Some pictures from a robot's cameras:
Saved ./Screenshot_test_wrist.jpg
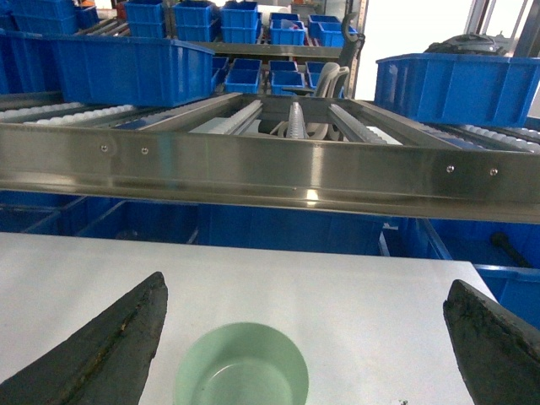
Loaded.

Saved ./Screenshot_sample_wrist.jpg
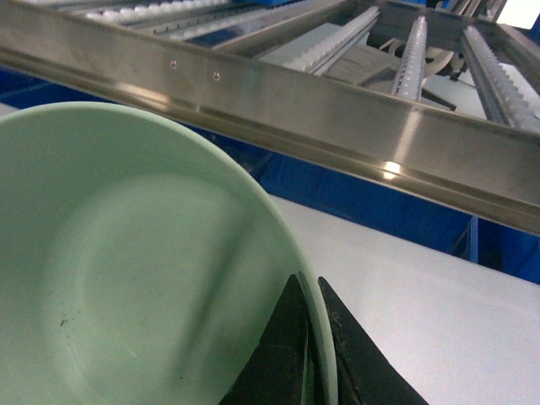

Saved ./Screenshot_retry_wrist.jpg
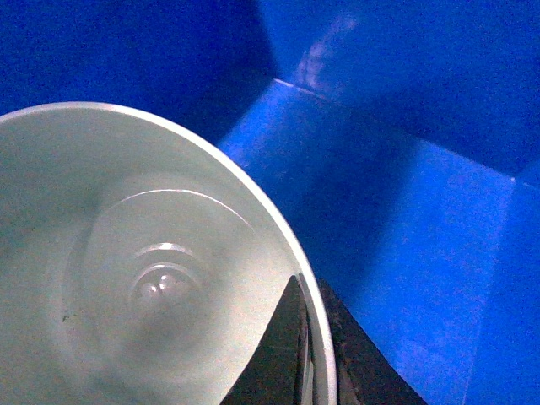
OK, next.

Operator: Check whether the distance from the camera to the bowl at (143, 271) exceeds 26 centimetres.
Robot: No
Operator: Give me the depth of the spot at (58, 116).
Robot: ~7.9 centimetres
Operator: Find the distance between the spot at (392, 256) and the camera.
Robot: ~27.3 centimetres
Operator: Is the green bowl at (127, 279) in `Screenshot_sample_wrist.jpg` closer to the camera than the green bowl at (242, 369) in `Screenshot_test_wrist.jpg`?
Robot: Yes
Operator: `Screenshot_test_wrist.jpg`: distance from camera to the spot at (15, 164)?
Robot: ~48.4 centimetres
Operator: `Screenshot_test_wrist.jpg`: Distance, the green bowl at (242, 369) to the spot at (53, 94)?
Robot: ~98.1 centimetres
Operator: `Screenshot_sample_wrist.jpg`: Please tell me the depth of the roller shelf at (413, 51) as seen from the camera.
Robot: ~65.7 centimetres
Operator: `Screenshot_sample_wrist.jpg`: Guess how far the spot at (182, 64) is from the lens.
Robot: ~39.2 centimetres
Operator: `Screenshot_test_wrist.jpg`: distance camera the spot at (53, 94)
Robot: ~95.4 centimetres
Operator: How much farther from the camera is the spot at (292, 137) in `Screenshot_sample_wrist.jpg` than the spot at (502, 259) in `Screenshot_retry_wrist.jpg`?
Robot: 12.8 centimetres
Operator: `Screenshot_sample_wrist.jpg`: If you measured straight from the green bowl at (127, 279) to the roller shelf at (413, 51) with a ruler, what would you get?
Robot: ~70.8 centimetres
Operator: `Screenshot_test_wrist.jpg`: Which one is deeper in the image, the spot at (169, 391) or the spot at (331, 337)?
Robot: The spot at (331, 337)
